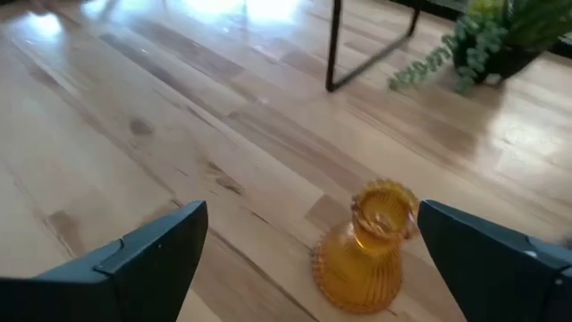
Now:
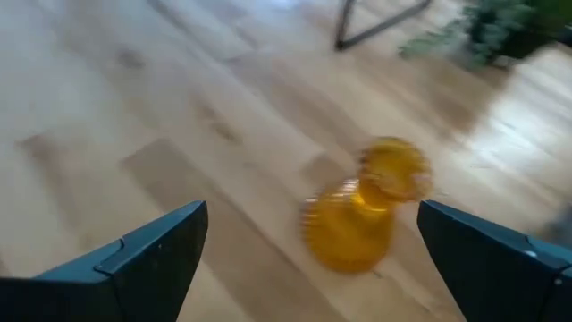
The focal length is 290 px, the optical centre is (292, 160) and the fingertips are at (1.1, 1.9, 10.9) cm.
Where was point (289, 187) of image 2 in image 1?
[296, 233]
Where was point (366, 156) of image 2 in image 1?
[356, 202]
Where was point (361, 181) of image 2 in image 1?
[355, 227]
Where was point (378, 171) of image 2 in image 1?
[368, 216]
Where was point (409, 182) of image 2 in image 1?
[404, 222]
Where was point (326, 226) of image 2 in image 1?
[335, 269]
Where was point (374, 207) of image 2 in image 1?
[376, 248]
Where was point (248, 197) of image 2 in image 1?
[257, 246]
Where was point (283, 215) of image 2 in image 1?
[293, 261]
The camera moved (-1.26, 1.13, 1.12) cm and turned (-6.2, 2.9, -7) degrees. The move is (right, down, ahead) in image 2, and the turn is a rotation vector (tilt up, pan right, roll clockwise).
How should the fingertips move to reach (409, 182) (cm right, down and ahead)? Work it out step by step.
Match in image 1: (404, 222)
Lens distortion: small
Corrected for the turn = (404, 222) rotated by (6.2, -2.9, 7) degrees = (379, 201)
Parallax in x = 379 - 409 = -30 px
Pixels from centre = 379 - 292 = 87 px
Depth = (focal length × move right - pixels from centre × move ahead) / parallax = (290 × (-1.26) - 87 × 1.12) / (-30) = (-365.4 - 97.44) / (-30) = -462.84 / (-30) = 15.4 cm
Right of the camera = (x - centre x) × depth / focal length = (409 - 292) × 15.4 / 290 = 6.2 cm
Down from the camera = (y - centre y) × depth / focal length = (182 - 160) × 15.4 / 290 = 1.2 cm
From the fingertips = (right, down, depth) - fingertips = (6.2, 1.2, 15.4) - (1.1, 1.9, 10.9) = (5.1, -0.7, 4.5) cm
Between the fingers? no
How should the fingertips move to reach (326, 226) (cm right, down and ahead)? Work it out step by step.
Match in image 1: (335, 269)
Lens distortion: small
Corrected for the turn = (335, 269) rotated by (6.2, -2.9, 7) degrees = (308, 237)
Parallax in x = 308 - 326 = -18 px
Pixels from centre = 308 - 292 = 16 px
Depth = (focal length × move right - pixels from centre × move ahead) / parallax = (290 × (-1.26) - 16 × 1.12) / (-18) = (-365.4 - 17.92) / (-18) = -383.32 / (-18) = 21.3 cm
Right of the camera = (x - centre x) × depth / focal length = (326 - 292) × 21.3 / 290 = 2.5 cm
Down from the camera = (y - centre y) × depth / focal length = (226 - 160) × 21.3 / 290 = 4.8 cm
From the fingertips = (right, down, depth) - fingertips = (2.5, 4.8, 21.3) - (1.1, 1.9, 10.9) = (1.4, 2.9, 10.4) cm
Between the fingers? no
